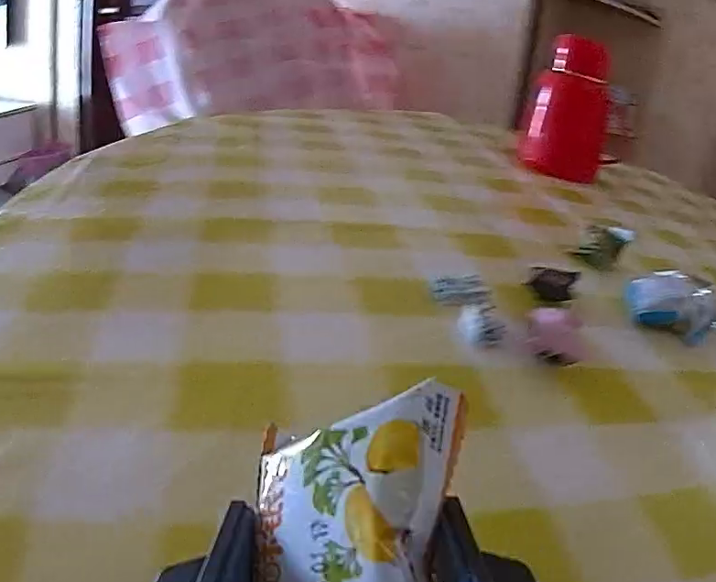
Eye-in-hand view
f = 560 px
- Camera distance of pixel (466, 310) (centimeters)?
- 37.3 centimeters
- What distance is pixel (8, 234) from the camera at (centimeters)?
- 42.5 centimeters
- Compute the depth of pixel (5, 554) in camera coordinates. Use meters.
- 0.172 meters
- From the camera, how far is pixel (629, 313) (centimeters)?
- 44.2 centimeters
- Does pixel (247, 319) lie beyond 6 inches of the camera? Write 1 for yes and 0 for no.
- 1
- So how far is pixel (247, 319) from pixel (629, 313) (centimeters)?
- 31.5 centimeters
